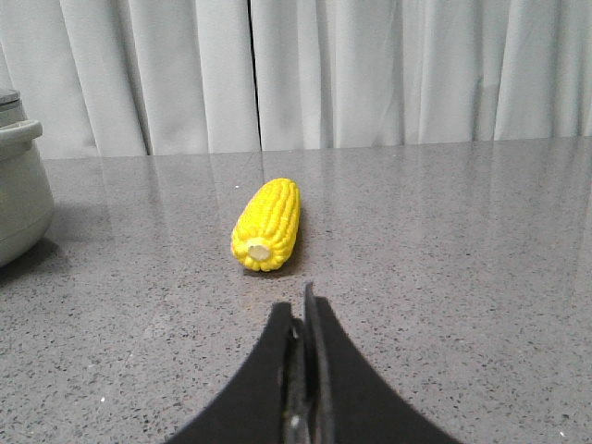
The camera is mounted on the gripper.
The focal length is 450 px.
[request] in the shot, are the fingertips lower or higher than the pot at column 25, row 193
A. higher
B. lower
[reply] B.
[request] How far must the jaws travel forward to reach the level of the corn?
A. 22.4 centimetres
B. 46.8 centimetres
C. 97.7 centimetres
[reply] A.
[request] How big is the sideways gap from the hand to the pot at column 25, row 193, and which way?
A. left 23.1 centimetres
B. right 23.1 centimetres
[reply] A.
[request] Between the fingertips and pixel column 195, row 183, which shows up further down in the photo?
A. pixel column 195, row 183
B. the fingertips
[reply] B.
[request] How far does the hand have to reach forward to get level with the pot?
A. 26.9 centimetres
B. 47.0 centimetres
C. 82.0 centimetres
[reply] A.
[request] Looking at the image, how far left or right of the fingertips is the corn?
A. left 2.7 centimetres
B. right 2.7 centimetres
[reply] A.
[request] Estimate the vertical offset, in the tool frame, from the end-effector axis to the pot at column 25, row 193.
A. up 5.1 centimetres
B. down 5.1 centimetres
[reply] B.
